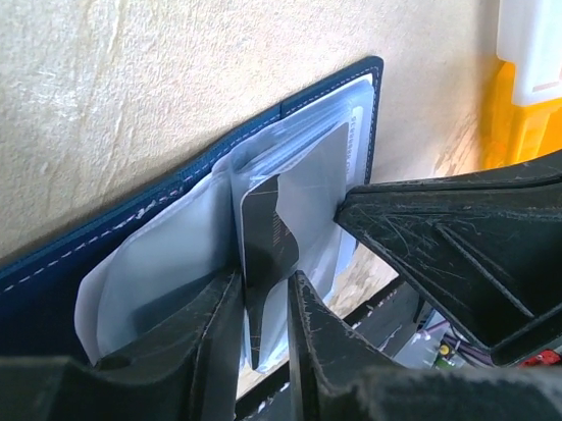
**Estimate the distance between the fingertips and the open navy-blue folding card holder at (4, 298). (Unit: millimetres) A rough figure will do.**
78

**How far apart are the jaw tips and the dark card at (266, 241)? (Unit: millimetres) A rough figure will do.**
15

